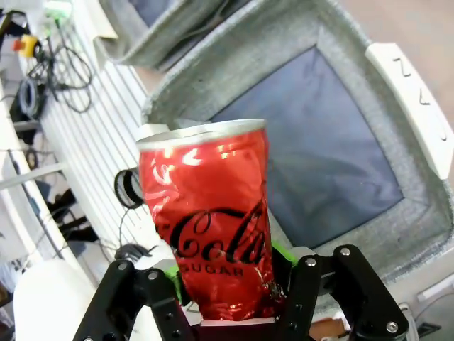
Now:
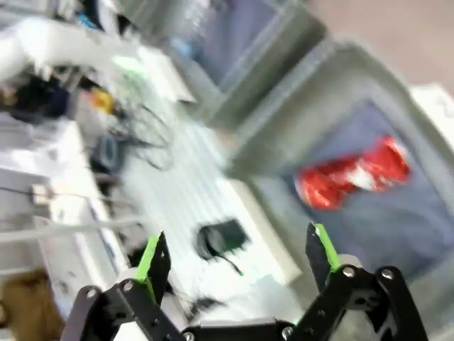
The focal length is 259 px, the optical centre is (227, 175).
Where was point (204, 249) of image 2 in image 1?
[127, 196]
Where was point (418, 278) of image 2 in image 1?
[353, 231]
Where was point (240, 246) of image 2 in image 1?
hidden
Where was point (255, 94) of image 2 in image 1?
[185, 29]
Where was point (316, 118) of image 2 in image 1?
[251, 58]
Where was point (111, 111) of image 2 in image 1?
[32, 53]
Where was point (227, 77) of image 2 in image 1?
[155, 12]
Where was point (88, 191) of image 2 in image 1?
[9, 143]
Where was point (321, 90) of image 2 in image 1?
[260, 30]
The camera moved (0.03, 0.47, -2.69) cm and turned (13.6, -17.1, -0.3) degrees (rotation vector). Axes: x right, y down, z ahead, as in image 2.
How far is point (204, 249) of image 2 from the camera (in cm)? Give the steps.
Same point in image 1: (127, 196)
Lens distortion: too large to triangulate
Estimated depth ≈ 54.4 cm
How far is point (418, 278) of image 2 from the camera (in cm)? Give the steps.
Same point in image 1: (353, 231)
Lens distortion: too large to triangulate
Estimated depth ≈ 24.1 cm
